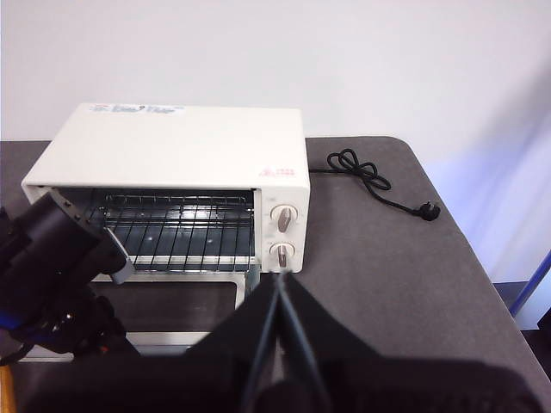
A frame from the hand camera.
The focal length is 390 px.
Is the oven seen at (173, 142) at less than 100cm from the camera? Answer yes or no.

yes

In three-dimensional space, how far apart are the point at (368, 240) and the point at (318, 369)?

approx 652mm

